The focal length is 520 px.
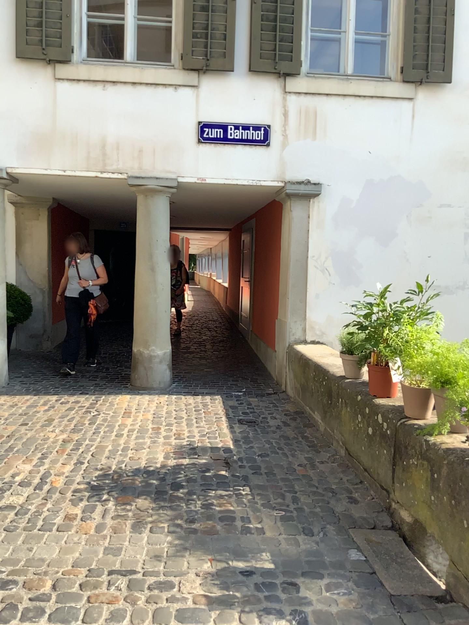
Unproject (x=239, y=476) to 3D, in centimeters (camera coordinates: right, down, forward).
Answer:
(3, 111, 349)

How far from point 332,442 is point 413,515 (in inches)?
52.1

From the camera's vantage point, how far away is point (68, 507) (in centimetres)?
292

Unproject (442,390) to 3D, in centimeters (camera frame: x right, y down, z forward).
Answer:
(109, 42, 275)

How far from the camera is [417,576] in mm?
2504

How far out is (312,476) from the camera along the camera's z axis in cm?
353

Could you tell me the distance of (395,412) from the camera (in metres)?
3.00

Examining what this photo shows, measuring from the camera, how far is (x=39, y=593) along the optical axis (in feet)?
7.11

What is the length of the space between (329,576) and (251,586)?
0.38 meters

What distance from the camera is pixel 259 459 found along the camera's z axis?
3799mm

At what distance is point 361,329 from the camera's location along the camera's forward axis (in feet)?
11.4

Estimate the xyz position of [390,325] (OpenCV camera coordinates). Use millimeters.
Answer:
(1007, 91, 3371)

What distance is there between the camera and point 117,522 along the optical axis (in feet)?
9.16

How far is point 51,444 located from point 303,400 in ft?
7.60

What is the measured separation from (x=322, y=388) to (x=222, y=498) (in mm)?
1517

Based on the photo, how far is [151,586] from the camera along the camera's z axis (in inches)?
89.3

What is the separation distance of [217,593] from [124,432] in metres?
2.16
